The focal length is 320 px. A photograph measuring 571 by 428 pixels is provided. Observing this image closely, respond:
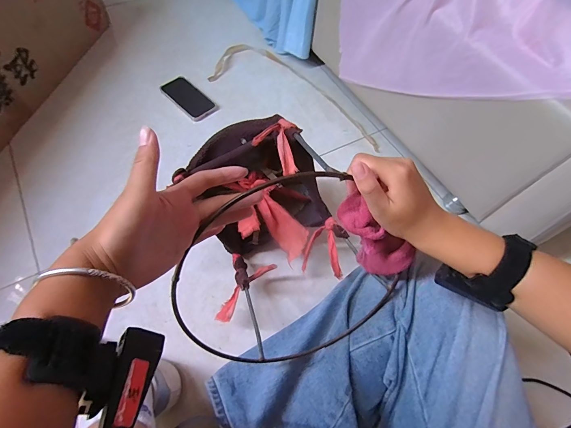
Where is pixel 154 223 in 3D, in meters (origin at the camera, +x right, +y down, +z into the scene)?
(-0.102, 0.008, 0.244)

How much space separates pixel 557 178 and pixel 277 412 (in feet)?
1.78

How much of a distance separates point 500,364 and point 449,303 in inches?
3.35

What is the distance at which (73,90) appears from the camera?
2.596 ft

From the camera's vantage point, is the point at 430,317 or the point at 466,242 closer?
the point at 466,242

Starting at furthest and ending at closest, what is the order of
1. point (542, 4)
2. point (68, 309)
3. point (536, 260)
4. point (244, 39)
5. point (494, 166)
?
1. point (244, 39)
2. point (494, 166)
3. point (542, 4)
4. point (536, 260)
5. point (68, 309)

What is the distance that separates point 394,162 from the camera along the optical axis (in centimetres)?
31.1

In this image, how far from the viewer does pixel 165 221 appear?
0.836 ft

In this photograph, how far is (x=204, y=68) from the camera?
0.88m

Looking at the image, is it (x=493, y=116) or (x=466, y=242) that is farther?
(x=493, y=116)

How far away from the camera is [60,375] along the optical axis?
0.17 m

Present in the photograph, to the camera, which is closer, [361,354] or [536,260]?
[536,260]

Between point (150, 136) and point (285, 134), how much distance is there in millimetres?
241

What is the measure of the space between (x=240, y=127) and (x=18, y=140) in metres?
0.56

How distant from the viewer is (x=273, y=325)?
1.852 feet

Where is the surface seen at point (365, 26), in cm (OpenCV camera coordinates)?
(16.3, -38.7, 67.1)

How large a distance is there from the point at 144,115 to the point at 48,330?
701 mm

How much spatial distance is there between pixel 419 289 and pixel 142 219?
0.37 metres

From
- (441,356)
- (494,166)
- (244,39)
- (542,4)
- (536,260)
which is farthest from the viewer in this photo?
(244,39)

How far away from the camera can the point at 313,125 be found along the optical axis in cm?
81.1

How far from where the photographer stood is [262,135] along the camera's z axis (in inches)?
17.18

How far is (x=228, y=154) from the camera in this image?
0.51 meters

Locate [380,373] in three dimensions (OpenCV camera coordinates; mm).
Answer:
(128, 216, 444)
